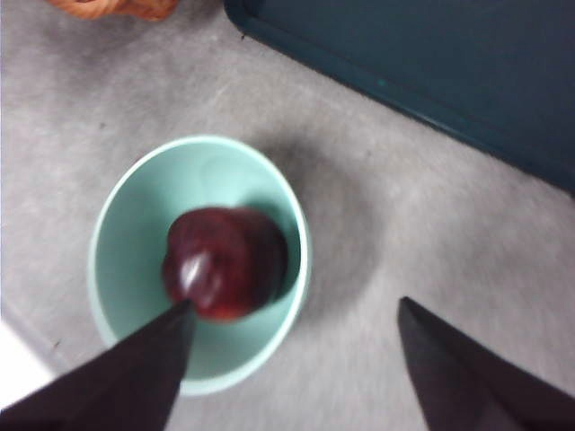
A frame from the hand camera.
the bowl at (136, 206) camera distance - 9.1 inches
straight-line distance pixel (267, 181) to the bowl at (136, 206) - 3.1 inches
camera depth of pixel (58, 53) - 12.8 inches
the plum at (225, 262) distance from viewpoint - 7.6 inches
spatial distance pixel (58, 53) to the plum at (225, 262) - 10.1 inches
straight-line distance pixel (382, 206) to pixel (558, 292) - 3.7 inches
3D dist pixel (473, 278) to pixel (531, 365) - 1.8 inches
viewer distance to pixel (267, 181) - 8.6 inches
